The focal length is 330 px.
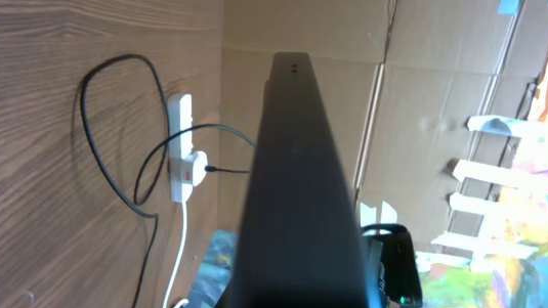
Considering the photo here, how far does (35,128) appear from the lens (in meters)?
0.270

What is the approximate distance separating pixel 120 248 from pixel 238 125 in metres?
0.586

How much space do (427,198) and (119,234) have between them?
35.07 inches

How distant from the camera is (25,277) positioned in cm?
27.4

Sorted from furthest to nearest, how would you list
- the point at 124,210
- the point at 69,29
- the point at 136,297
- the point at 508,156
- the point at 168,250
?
1. the point at 508,156
2. the point at 168,250
3. the point at 136,297
4. the point at 124,210
5. the point at 69,29

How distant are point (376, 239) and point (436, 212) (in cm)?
88.2

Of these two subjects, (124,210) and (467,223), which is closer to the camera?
(124,210)

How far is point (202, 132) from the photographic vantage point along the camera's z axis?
2.602ft

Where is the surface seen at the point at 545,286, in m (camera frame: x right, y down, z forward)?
(0.893, 0.435, 1.105)

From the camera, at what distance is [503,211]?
1.016 meters

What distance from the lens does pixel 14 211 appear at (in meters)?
0.257

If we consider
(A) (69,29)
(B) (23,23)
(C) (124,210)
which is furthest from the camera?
(C) (124,210)

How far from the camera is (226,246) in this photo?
1.136 m

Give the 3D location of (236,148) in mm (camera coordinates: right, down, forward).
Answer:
(-114, -16, 1001)

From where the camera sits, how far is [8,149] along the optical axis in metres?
0.245

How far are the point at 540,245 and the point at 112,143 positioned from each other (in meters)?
1.257

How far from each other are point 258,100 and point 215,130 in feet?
0.487

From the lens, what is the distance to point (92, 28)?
32.9cm

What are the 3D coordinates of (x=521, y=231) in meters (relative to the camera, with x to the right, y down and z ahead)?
(0.768, 0.241, 1.039)

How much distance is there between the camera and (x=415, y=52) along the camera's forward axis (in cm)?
87.4

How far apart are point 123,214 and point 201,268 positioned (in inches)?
31.54

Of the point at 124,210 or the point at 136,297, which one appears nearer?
the point at 124,210
